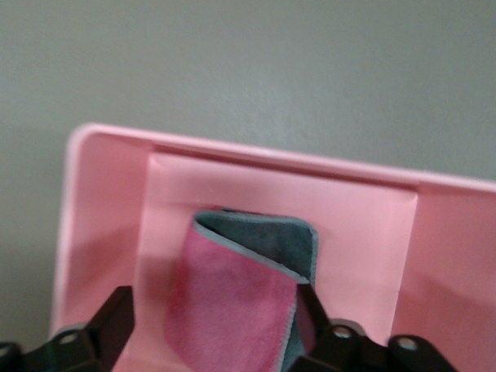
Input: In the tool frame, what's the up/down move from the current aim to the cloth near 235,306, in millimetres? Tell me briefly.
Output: Move 39mm down.
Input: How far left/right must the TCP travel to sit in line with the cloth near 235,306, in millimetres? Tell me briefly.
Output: 10mm right.
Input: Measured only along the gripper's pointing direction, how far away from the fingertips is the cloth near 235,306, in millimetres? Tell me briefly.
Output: About 57mm along the axis.
